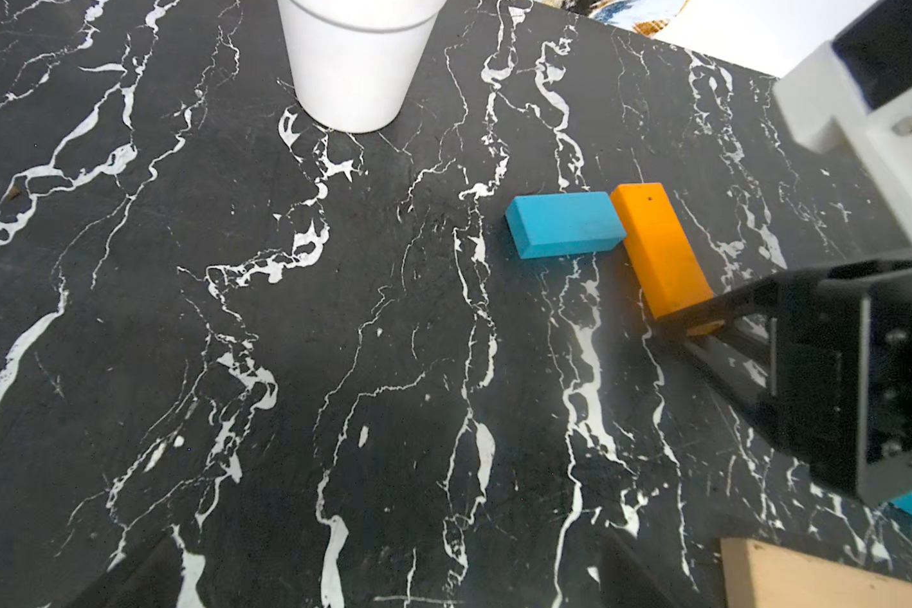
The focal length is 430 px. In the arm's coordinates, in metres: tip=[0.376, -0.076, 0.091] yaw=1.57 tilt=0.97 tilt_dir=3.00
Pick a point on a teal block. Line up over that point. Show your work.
Teal block: pixel (561, 225)
Spot straight below the gripper: (351, 551)
Gap right in the image: about 0.106 m
Gap up in the image: about 0.145 m
Image right, in the arm's axes = (cos(yaw), sin(yaw)) = (cos(1.57), sin(1.57)) = (0.001, 1.000)
Image up, in the arm's axes = (-sin(yaw), cos(yaw)) = (-1.000, 0.001)
Move = gap right * image right + gap up * image up = 0.106 * (0.001, 1.000) + 0.145 * (-1.000, 0.001) = (-0.145, 0.106) m
New position = tip + move = (0.376, -0.076) + (-0.145, 0.106) = (0.231, 0.030) m
Length of the move = sqrt((-0.145)^2 + 0.106^2) = 0.180 m
Lined up before moving (within 0.02 m)? 0.180 >= 0.02, so no
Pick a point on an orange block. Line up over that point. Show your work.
Orange block: pixel (668, 273)
Spot straight below the gripper: (351, 551)
Gap right in the image: about 0.165 m
Gap up in the image: about 0.122 m
Image right, in the arm's axes = (cos(yaw), sin(yaw)) = (cos(1.57), sin(1.57)) = (0.001, 1.000)
Image up, in the arm's axes = (-sin(yaw), cos(yaw)) = (-1.000, 0.001)
Move = gap right * image right + gap up * image up = 0.165 * (0.001, 1.000) + 0.122 * (-1.000, 0.001) = (-0.122, 0.165) m
New position = tip + move = (0.376, -0.076) + (-0.122, 0.165) = (0.254, 0.089) m
Length of the move = sqrt((-0.122)^2 + 0.165^2) = 0.205 m
Lined up before moving (within 0.02 m)? 0.205 >= 0.02, so no
